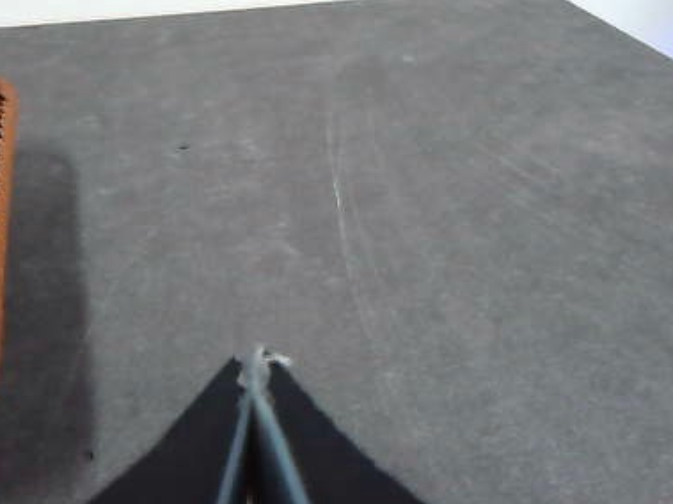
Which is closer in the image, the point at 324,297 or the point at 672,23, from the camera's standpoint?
the point at 324,297

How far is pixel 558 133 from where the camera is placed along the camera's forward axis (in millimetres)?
513

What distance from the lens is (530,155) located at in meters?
0.488

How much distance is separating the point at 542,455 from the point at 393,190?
0.192m

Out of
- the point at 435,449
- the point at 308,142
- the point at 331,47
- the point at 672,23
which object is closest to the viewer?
the point at 435,449

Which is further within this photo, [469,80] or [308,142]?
[469,80]

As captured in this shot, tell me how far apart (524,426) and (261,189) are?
0.673 ft

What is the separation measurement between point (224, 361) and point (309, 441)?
23.1 centimetres

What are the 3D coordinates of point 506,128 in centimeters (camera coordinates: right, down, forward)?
(10.8, -7.9, 51.9)

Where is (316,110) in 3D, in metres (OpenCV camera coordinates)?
(-0.013, -0.096, 0.539)

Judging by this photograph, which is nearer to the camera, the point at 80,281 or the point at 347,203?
the point at 80,281

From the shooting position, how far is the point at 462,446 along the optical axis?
29.5 centimetres

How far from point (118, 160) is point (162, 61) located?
17.2 centimetres

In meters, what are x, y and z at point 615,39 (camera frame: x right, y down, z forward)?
(0.226, -0.173, 0.673)

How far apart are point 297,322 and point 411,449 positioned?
81 millimetres

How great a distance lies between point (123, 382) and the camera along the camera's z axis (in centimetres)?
31.2

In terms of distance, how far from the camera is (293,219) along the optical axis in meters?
0.420

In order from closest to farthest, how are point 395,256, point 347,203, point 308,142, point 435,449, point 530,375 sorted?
point 435,449
point 530,375
point 395,256
point 347,203
point 308,142

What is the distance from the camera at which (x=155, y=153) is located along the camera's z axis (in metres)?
0.478

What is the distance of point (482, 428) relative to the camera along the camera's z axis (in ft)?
0.992

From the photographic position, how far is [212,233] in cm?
40.5

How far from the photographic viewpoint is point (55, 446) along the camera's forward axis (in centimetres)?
28.4

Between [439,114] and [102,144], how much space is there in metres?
0.221
